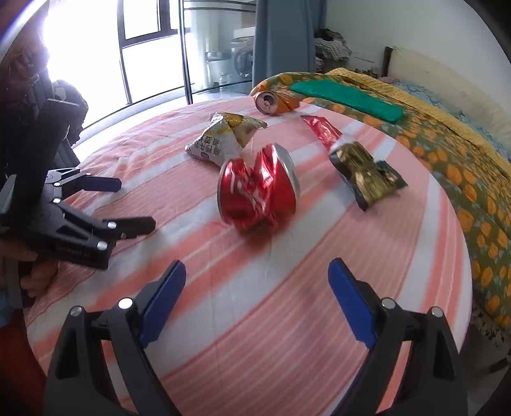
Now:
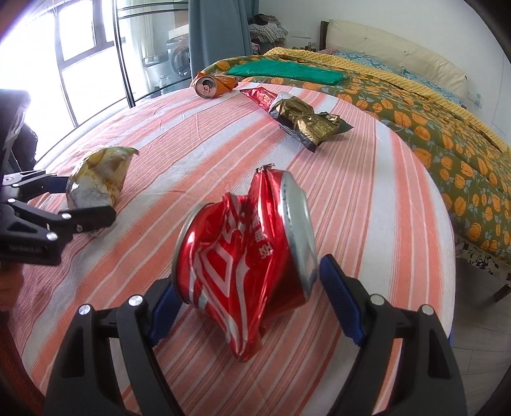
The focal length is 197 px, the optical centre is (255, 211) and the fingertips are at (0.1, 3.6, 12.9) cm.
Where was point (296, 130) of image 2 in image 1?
[352, 182]
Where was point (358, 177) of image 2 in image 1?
[401, 244]
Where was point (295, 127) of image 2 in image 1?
[352, 178]
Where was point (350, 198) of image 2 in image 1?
[388, 267]
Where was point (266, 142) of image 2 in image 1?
[319, 186]
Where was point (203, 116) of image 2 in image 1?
[260, 137]
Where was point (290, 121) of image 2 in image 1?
[348, 171]
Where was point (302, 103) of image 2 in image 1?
[363, 151]
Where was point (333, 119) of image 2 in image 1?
[391, 179]
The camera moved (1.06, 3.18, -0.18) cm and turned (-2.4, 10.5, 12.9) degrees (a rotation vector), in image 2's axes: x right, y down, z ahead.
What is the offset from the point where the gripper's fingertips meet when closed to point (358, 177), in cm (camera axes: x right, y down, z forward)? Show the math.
In image 1: (401, 244)
Lens distortion: too large to triangulate
Estimated depth ≈ 17.4 cm
Right of the camera ≈ 10.3 cm
Down from the camera ≈ -3.4 cm
Offset = (right, down, depth) − fingertips = (10.3, -3.4, 17.4) − (0.1, 3.6, 12.9) = (10.2, -7.0, 4.5) cm
Between the fingers? no
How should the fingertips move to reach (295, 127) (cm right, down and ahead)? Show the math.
In image 1: (352, 178)
Lens distortion: too large to triangulate
Estimated depth ≈ 19.4 cm
Right of the camera ≈ 4.3 cm
Down from the camera ≈ -9.1 cm
Offset = (right, down, depth) − fingertips = (4.3, -9.1, 19.4) − (0.1, 3.6, 12.9) = (4.2, -12.7, 6.5) cm
Between the fingers? no
